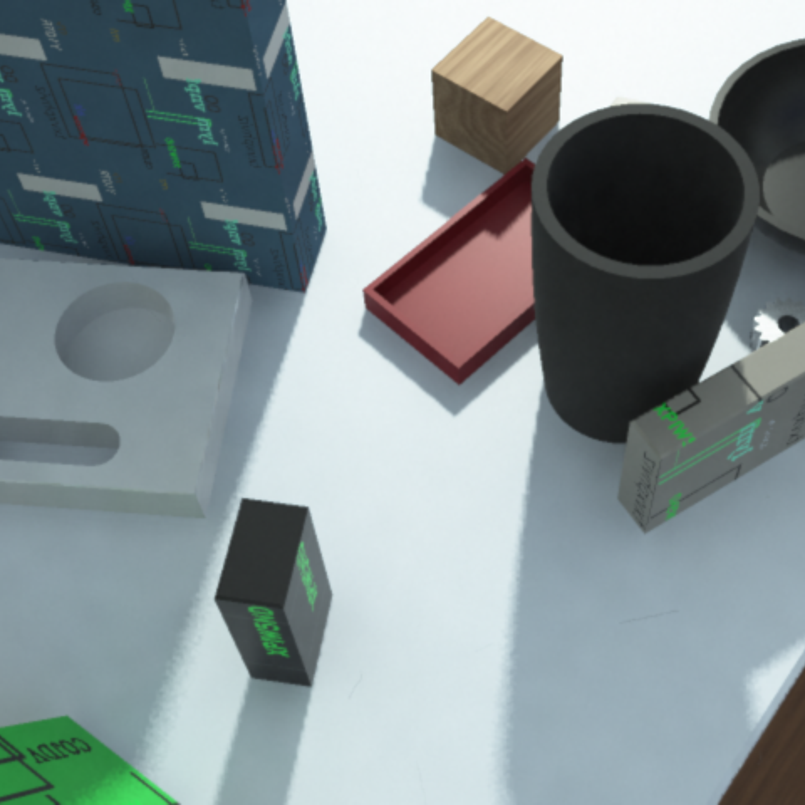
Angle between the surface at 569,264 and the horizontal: 89°
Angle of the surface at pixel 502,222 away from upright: 90°
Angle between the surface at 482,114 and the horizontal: 90°
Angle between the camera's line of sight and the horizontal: 59°
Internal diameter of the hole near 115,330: 1.5 inches
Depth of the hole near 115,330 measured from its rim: 0.6 inches
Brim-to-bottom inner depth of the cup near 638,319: 3.6 inches
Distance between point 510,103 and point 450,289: 2.6 inches
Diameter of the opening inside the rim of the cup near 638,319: 2.0 inches
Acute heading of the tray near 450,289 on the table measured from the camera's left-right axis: 44°
